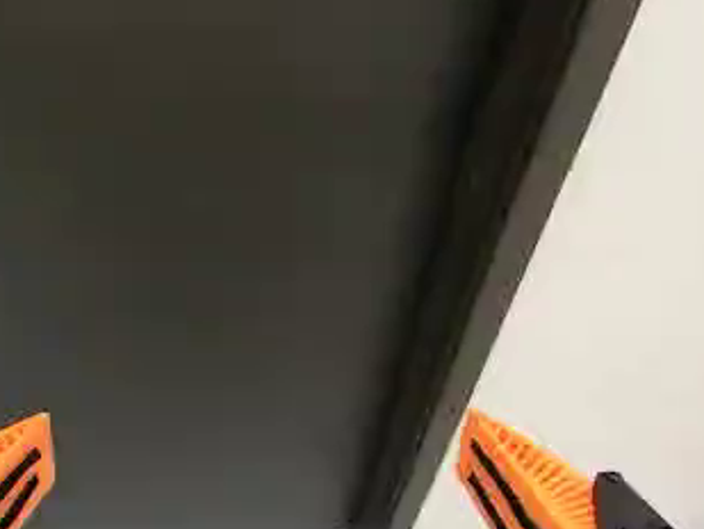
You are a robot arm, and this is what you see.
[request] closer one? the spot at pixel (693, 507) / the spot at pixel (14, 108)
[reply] The spot at pixel (14, 108).
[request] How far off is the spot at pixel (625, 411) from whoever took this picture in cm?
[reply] About 76.3 centimetres.
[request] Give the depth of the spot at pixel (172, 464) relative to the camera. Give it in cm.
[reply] About 77.5 centimetres.
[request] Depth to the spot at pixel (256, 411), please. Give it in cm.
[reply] About 73.5 centimetres.
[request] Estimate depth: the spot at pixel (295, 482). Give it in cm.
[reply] About 85.4 centimetres.
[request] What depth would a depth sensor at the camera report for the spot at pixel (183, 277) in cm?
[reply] About 57.9 centimetres.
